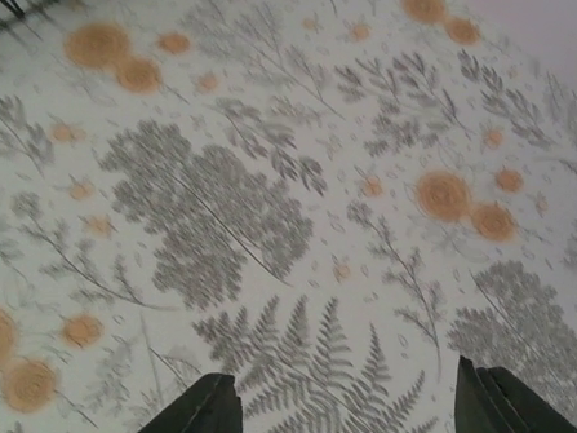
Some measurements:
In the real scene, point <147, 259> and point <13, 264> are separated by 7.9 centimeters, point to point.
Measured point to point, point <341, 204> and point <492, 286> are 11.7 centimeters apart.
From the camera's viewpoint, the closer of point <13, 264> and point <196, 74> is point <13, 264>.
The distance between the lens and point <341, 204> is 38.5 centimeters.
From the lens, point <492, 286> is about 36.6 centimeters away.
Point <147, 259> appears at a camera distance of 36.4 centimeters.
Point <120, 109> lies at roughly 40.7 centimeters from the camera.
